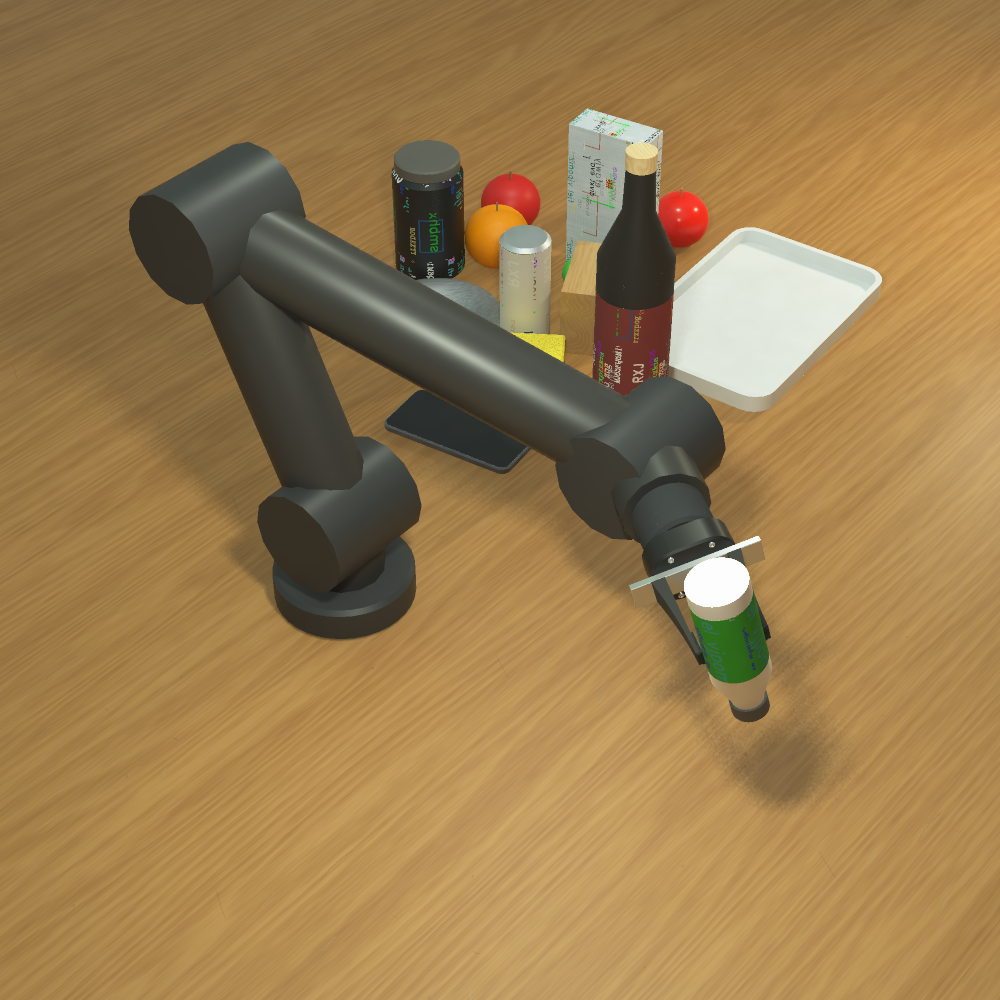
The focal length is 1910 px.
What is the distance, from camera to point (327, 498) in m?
1.626

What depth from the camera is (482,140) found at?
2.365 m

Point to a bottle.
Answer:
(634, 284)

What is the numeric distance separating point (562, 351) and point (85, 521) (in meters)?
0.513

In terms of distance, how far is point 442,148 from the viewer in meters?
2.067

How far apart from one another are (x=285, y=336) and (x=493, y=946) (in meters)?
0.523

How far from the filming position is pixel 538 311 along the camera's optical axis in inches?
78.08

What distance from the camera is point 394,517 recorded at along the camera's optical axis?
166.4cm

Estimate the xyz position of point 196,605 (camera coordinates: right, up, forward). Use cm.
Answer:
(-27.5, -9.6, 173.0)

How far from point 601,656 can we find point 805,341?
0.525m

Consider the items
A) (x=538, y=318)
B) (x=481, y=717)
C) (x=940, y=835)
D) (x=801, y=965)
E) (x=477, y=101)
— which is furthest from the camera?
(x=477, y=101)

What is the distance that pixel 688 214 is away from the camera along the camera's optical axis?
2.137m

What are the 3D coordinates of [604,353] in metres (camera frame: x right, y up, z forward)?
(0.103, 0.144, 1.871)

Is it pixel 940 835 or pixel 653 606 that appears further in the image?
pixel 653 606

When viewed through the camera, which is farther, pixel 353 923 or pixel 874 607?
pixel 874 607

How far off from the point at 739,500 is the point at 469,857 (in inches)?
19.85

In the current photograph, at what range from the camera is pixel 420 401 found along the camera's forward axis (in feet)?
6.387

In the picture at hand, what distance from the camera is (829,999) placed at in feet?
4.617

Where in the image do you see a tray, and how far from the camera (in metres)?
(762, 316), 2.069 metres
